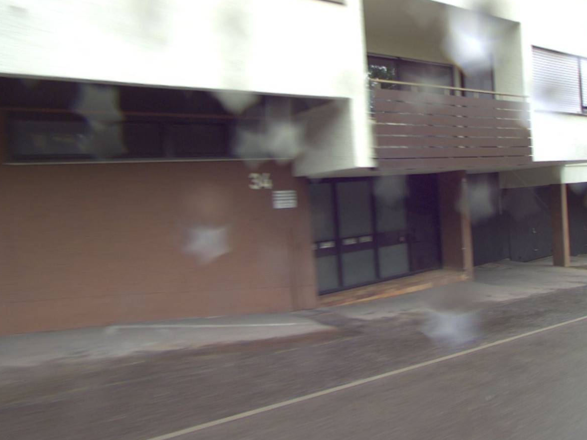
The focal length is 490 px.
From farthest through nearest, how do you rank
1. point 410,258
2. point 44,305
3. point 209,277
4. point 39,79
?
point 410,258, point 209,277, point 44,305, point 39,79

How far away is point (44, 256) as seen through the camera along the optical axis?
260 inches

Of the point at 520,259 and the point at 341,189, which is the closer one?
the point at 341,189

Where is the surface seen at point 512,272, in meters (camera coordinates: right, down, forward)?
(5.75, 1.32, 12.51)

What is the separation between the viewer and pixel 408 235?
10.8 meters

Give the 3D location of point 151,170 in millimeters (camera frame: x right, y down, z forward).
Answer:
(-2021, -676, 7319)

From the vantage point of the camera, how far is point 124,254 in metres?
7.12

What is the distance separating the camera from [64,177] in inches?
265

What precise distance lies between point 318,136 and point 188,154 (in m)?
2.01

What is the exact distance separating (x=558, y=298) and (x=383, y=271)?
11.3 ft

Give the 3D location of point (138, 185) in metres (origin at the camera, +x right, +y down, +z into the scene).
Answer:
(-2.17, -0.47, 7.22)

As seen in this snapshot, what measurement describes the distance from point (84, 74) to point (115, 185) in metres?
2.08

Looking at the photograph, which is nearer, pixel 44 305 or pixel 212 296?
pixel 44 305

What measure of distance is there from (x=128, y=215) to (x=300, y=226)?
283 cm

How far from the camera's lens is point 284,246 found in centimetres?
842

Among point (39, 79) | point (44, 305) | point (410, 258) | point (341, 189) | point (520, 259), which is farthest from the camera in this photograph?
point (520, 259)

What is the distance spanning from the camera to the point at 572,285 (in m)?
10.3

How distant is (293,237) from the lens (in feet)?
27.7

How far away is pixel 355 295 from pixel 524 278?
4.86 metres

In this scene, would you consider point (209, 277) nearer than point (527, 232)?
Yes

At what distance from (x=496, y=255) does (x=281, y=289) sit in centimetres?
892

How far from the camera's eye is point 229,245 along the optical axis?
792cm

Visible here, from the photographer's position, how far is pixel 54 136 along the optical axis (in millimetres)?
6844
